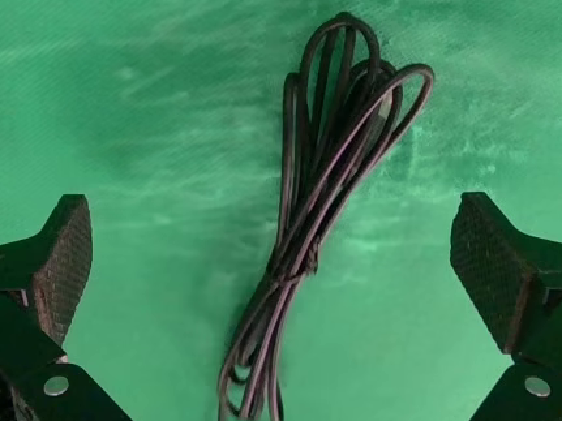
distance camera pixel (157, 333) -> About 0.203 m from the camera.
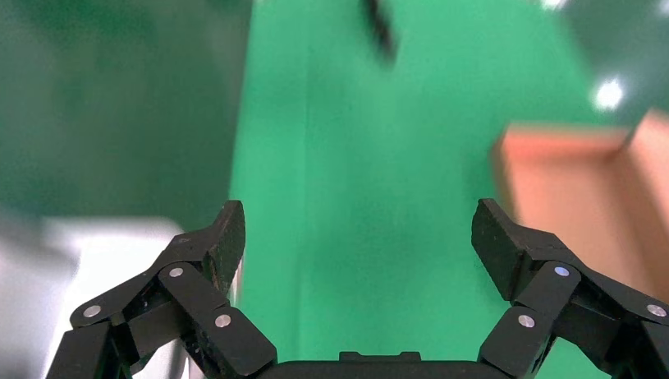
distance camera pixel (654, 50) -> About 0.596 m from the camera.
